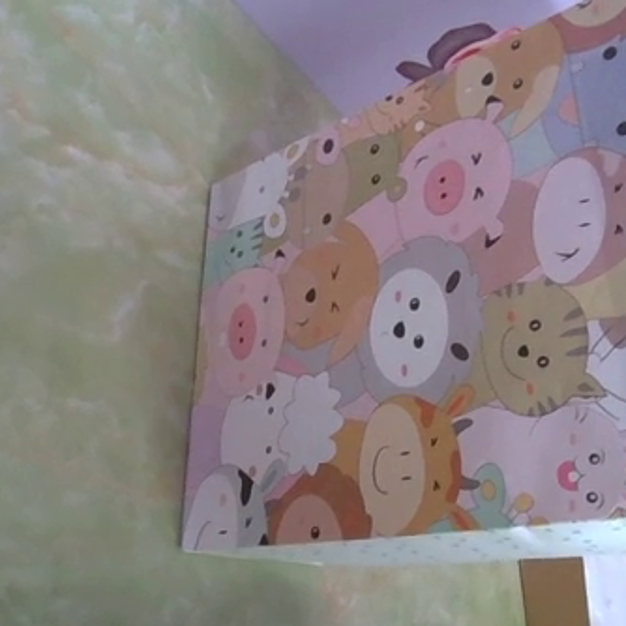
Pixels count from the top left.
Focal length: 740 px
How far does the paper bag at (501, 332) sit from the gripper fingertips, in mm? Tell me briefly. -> The Euclidean distance from the gripper fingertips to the paper bag at (501, 332) is 200 millimeters.
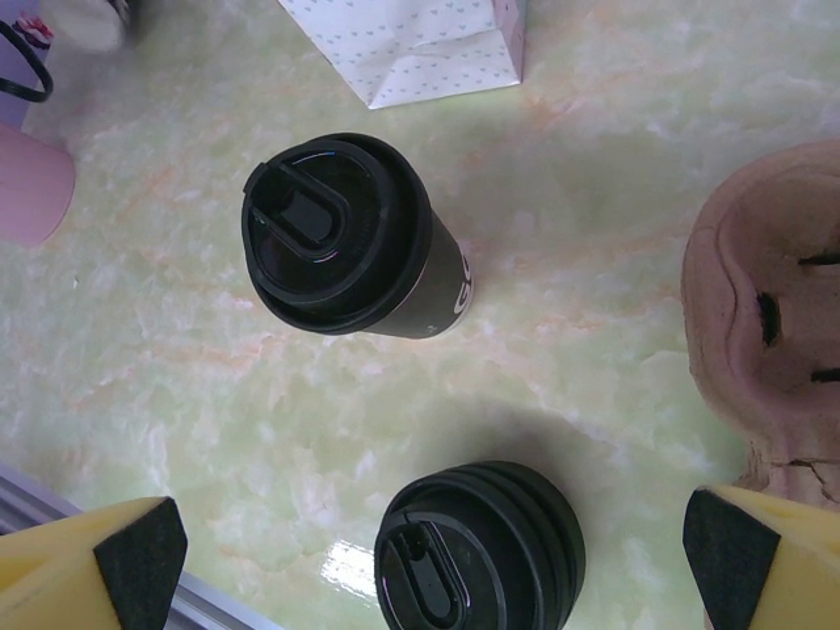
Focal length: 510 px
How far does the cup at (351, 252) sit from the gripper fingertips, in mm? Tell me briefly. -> The Euclidean distance from the gripper fingertips to the cup at (351, 252) is 128 millimeters.
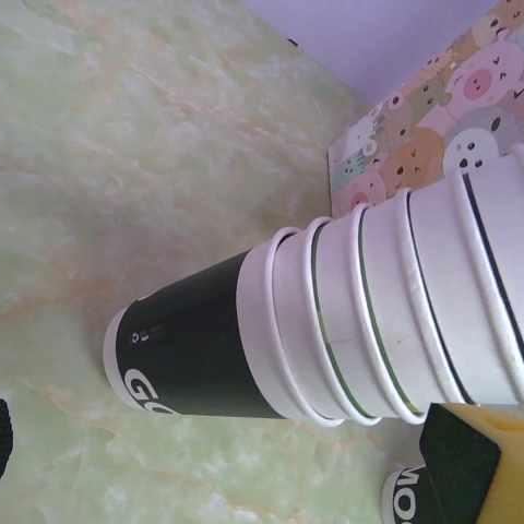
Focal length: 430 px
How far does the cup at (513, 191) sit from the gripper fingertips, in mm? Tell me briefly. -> The Euclidean distance from the gripper fingertips to the cup at (513, 191) is 102 millimeters.
